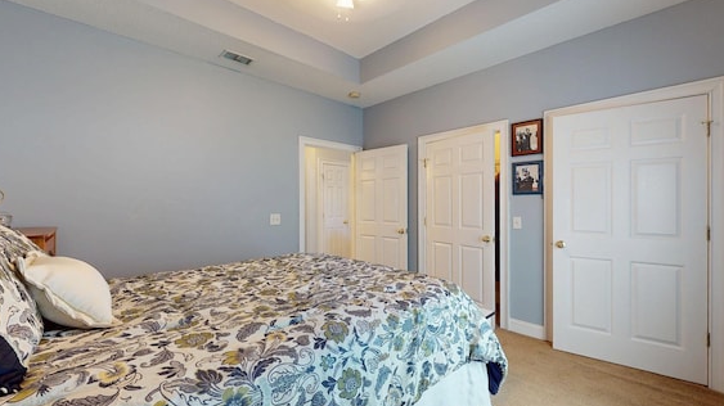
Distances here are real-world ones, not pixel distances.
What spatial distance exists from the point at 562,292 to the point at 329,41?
315cm

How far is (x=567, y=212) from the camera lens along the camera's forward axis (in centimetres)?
255

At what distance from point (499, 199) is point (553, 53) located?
54.0 inches

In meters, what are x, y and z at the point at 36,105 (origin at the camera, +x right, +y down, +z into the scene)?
(-2.32, -0.69, 2.19)

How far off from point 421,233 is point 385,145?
4.16 ft

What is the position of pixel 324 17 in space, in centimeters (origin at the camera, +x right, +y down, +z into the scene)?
(-32, -162, 266)

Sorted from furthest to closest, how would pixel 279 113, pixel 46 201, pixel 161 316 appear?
1. pixel 279 113
2. pixel 46 201
3. pixel 161 316

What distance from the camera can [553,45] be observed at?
266cm

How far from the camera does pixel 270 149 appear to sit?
11.2 ft

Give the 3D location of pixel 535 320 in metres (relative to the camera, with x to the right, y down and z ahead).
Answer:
(1.60, 1.08, 2.79)

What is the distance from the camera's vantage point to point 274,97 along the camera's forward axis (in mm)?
3408

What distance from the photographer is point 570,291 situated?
2531mm

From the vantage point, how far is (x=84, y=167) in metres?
2.36

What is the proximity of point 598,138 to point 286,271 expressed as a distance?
2.58 meters

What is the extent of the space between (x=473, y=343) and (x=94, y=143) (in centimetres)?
303

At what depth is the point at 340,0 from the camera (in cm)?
216

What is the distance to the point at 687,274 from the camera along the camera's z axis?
2.06 metres

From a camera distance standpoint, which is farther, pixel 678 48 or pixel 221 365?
pixel 678 48

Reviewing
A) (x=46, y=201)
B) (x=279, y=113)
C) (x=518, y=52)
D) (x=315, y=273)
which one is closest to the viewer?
(x=315, y=273)

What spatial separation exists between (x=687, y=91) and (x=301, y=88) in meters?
3.34

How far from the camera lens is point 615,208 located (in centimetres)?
232

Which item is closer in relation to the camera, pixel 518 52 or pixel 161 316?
pixel 161 316

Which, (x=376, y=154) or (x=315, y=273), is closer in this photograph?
(x=315, y=273)
